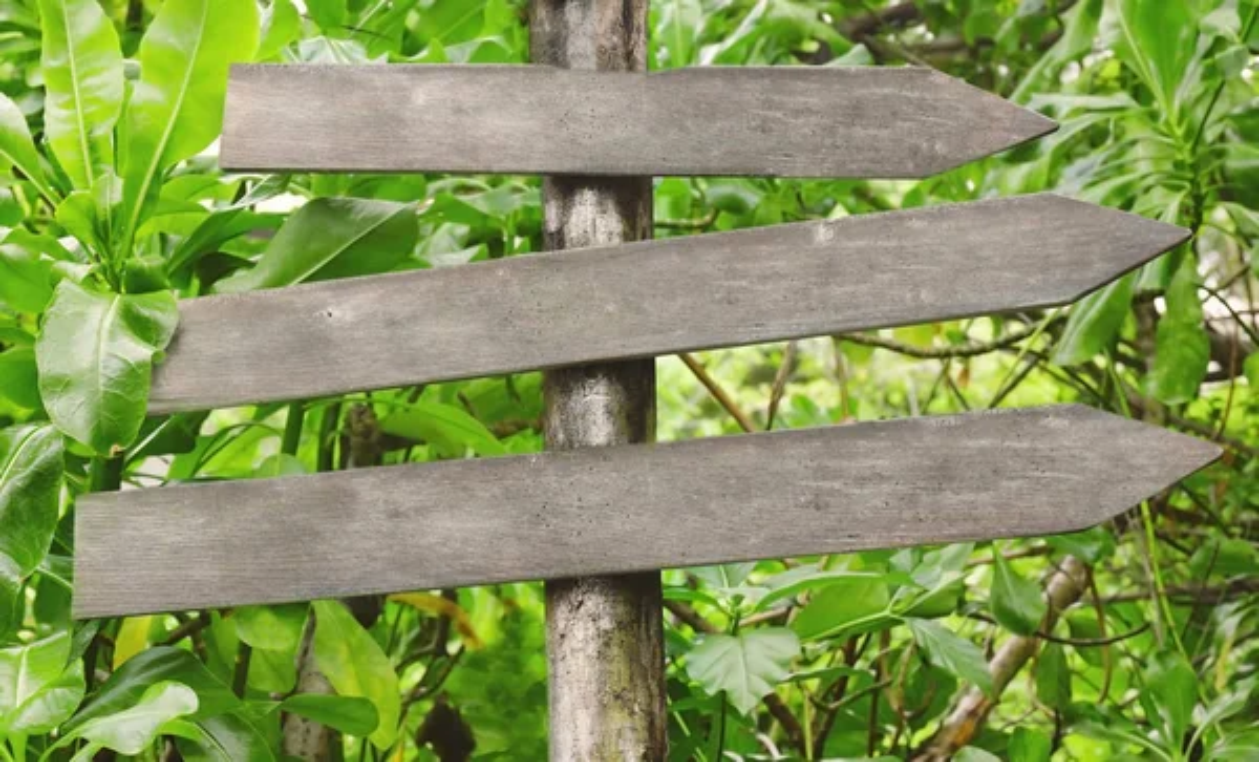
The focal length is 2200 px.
Would a 0.1 m slot accommodate the sunlit leaf seen at (332, 244) widthwise?
(A) No (B) Yes
B

What width must the gripper clear to close on the weathered wooden plank seen at (620, 506)?
(A) 0.2 m (B) 0.1 m
B

How big is the weathered wooden plank seen at (620, 506) along its longest side?
(A) 0.8 m (B) 0.5 m
A

